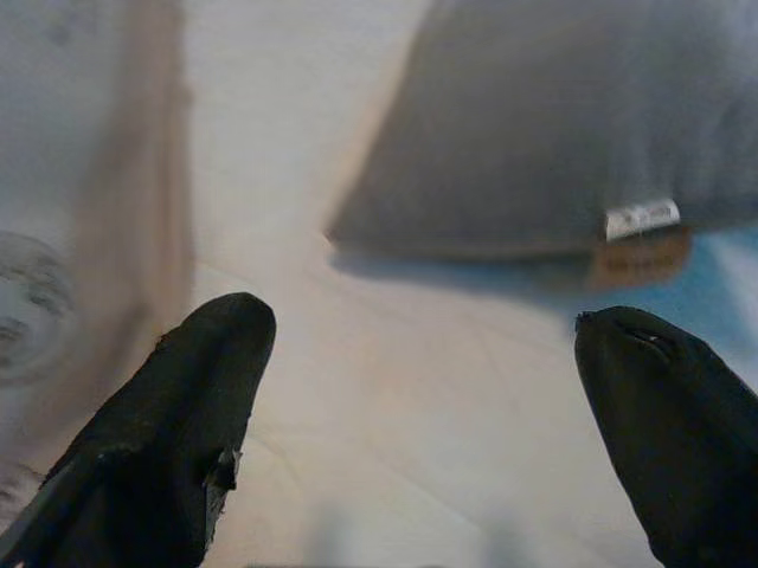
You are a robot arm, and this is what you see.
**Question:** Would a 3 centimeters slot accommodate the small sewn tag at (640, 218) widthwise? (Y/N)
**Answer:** Y.

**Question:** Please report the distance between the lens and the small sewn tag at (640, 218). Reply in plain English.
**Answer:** The small sewn tag at (640, 218) sits 22.7 centimeters from the camera.

